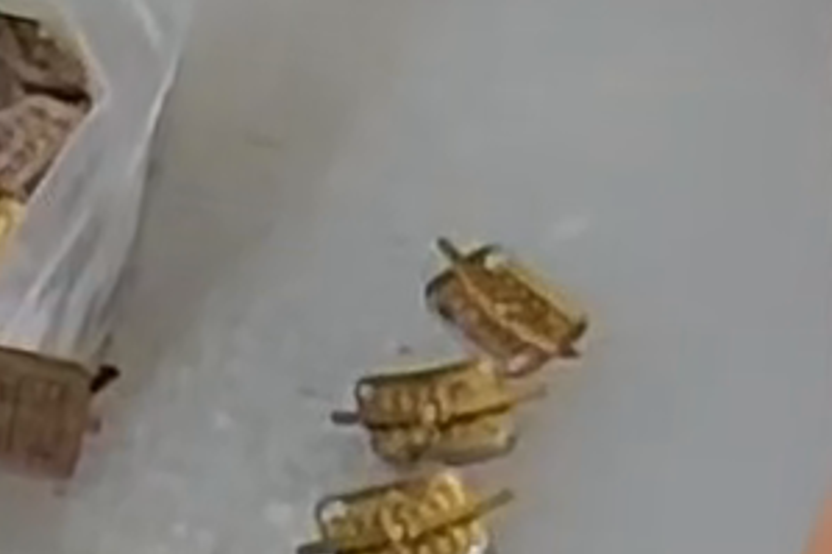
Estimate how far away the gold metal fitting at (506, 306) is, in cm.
36.3
